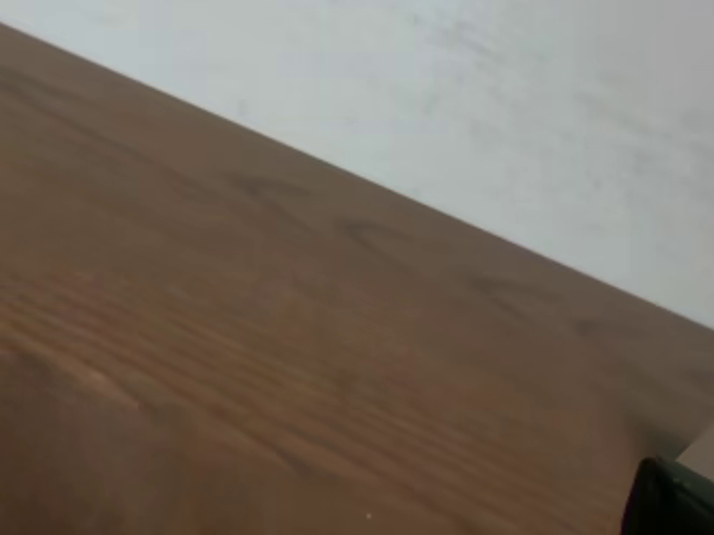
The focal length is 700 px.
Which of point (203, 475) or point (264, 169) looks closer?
point (203, 475)

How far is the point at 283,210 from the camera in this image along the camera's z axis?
51.1 centimetres

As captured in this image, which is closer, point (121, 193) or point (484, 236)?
point (121, 193)

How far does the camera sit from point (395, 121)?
591 mm

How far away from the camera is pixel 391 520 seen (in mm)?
328

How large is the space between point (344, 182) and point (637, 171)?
0.801 feet

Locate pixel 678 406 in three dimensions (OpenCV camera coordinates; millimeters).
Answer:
(232, 101, 538)

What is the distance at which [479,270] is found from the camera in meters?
0.571

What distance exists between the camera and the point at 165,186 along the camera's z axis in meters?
0.468

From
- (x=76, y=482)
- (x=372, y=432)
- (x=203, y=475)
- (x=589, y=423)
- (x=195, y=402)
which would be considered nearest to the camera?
(x=76, y=482)

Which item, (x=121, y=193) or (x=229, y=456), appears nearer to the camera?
(x=229, y=456)

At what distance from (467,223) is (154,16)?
321 mm

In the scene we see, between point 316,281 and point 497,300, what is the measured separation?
159 mm

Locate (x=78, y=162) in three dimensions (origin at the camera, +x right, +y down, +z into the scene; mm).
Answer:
(-184, -69, 443)

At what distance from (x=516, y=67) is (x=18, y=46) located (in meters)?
0.400

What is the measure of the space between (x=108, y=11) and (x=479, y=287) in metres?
0.372

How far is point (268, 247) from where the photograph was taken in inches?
18.30

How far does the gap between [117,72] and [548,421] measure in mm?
434

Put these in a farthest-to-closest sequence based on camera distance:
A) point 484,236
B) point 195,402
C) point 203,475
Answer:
point 484,236
point 195,402
point 203,475

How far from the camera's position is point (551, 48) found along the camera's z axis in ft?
1.825

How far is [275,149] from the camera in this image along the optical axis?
1.917 feet

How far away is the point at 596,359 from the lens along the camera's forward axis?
54.3cm

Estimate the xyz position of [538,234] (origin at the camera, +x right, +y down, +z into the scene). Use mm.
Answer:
(158, -30, 642)
